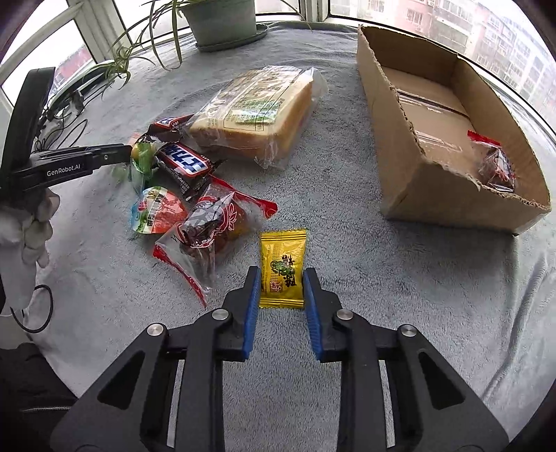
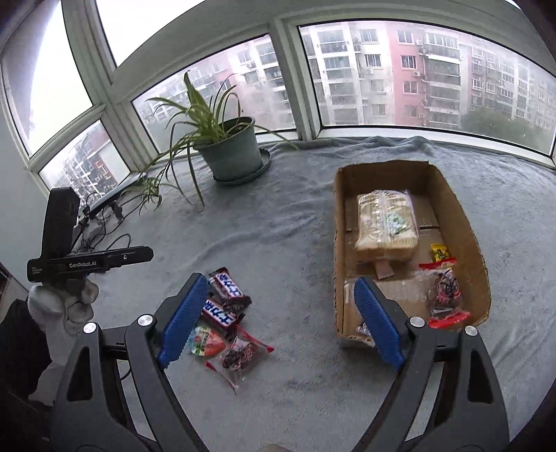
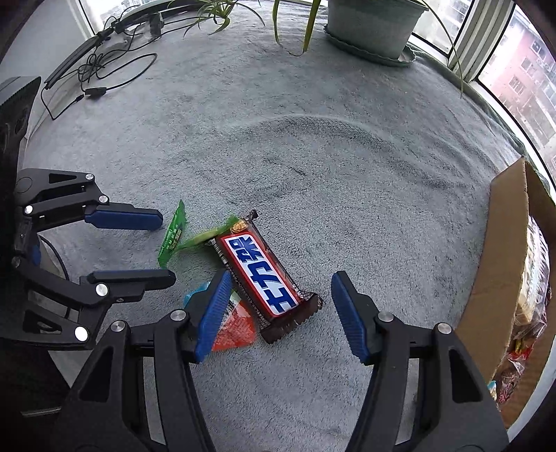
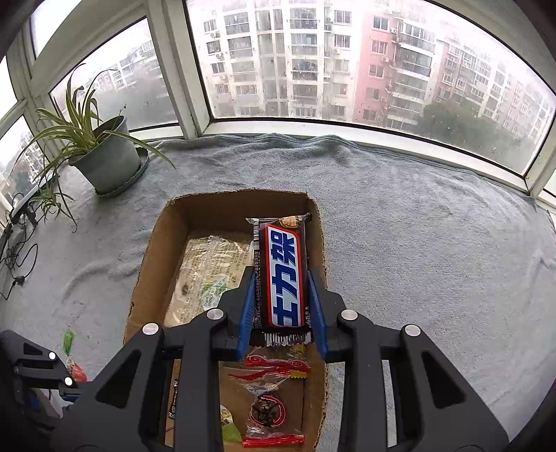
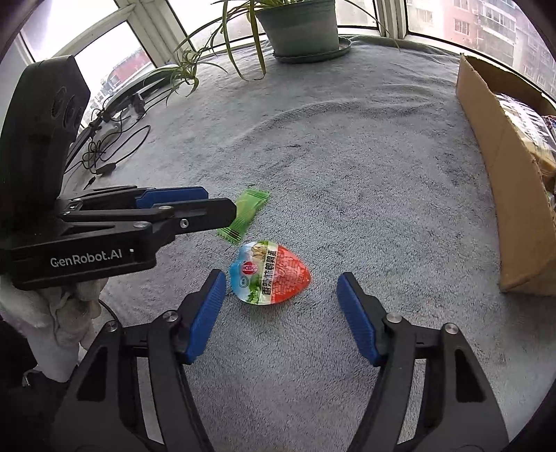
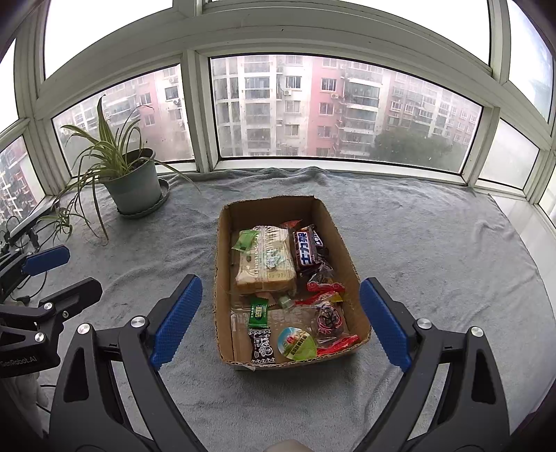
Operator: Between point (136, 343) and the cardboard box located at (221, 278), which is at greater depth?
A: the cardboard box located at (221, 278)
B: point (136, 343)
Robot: A: the cardboard box located at (221, 278)
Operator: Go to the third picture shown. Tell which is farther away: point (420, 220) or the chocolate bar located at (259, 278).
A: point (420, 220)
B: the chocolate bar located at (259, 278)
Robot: A: point (420, 220)
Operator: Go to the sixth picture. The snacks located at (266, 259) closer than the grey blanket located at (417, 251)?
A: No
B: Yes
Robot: B: Yes
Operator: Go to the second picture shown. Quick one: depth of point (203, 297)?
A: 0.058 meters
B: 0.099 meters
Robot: B: 0.099 meters
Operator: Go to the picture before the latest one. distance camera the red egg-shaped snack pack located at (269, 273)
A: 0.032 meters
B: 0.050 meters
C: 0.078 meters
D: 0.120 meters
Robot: D: 0.120 meters
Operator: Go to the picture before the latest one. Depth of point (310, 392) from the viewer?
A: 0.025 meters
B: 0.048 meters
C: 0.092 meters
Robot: C: 0.092 meters
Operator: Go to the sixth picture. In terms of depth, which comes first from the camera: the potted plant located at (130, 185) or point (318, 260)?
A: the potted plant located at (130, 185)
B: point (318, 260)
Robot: B: point (318, 260)
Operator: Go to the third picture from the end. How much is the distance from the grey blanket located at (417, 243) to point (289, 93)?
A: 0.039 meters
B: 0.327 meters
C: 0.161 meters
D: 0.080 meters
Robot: B: 0.327 meters
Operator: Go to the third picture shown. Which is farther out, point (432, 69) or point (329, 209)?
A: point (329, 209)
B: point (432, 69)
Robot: B: point (432, 69)
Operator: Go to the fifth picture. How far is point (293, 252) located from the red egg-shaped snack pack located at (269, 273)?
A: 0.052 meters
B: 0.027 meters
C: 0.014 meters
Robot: B: 0.027 meters
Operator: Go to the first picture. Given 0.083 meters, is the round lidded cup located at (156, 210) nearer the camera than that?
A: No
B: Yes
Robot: A: No
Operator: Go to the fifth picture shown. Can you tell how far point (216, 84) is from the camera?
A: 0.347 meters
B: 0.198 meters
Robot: A: 0.347 meters
